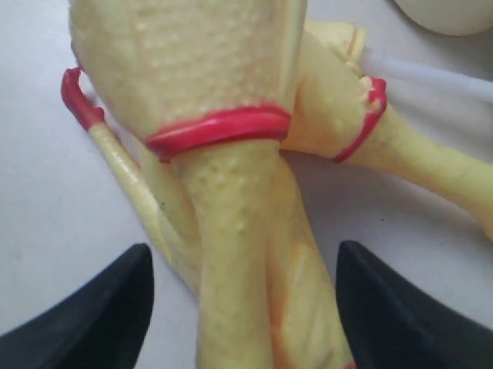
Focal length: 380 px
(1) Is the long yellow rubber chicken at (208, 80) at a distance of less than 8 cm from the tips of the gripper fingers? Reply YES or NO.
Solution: YES
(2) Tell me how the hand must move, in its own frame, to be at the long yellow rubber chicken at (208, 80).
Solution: 1.0 cm to the left, 5.7 cm up and 1.5 cm forward
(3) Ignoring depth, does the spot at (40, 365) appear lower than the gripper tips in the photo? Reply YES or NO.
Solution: YES
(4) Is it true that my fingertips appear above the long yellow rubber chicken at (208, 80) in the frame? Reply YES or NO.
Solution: NO
